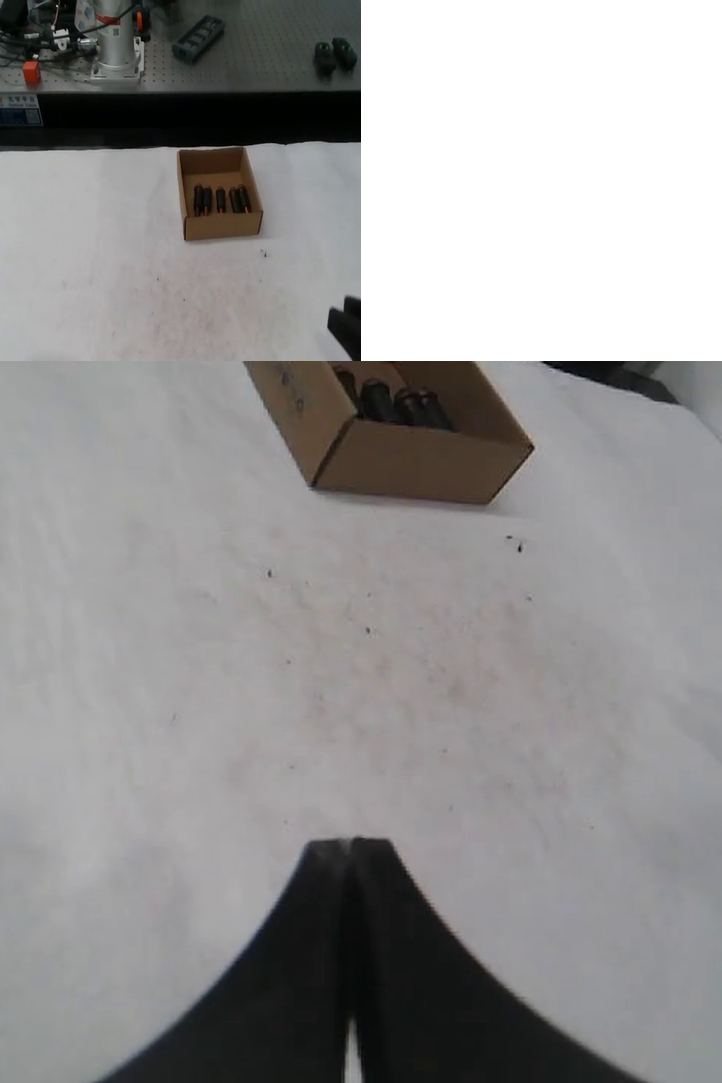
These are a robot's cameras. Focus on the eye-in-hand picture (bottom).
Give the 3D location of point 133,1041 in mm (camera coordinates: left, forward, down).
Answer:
(65, 215, 91)

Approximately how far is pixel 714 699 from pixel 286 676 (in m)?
0.313

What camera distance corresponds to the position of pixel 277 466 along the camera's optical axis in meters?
0.405

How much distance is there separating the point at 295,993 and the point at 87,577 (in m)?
0.260

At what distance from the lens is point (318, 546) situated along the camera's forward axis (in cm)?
38.2

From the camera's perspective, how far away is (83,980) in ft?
0.713

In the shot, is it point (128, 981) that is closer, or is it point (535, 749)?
point (128, 981)

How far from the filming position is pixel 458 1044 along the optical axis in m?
0.067

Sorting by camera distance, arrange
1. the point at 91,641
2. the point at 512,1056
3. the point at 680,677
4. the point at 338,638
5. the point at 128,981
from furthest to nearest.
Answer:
the point at 680,677 → the point at 338,638 → the point at 91,641 → the point at 128,981 → the point at 512,1056

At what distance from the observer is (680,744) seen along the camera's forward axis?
442mm

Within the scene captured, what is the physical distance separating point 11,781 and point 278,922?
17.8cm

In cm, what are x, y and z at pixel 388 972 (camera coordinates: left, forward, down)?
(-0.3, 8.0, 2.6)

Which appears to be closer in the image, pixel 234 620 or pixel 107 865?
pixel 107 865

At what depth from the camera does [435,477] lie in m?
0.444

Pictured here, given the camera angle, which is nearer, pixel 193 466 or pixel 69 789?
pixel 69 789

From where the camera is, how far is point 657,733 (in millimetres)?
437

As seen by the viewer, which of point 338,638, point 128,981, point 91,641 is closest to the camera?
point 128,981

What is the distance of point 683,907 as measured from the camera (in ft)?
1.193

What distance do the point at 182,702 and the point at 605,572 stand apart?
0.348 meters

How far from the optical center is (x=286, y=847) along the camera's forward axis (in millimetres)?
274

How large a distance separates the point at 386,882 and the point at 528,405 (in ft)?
2.017

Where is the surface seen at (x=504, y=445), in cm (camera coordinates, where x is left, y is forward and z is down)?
(-8.7, 44.8, -16.7)

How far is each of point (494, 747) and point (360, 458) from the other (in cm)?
17.1
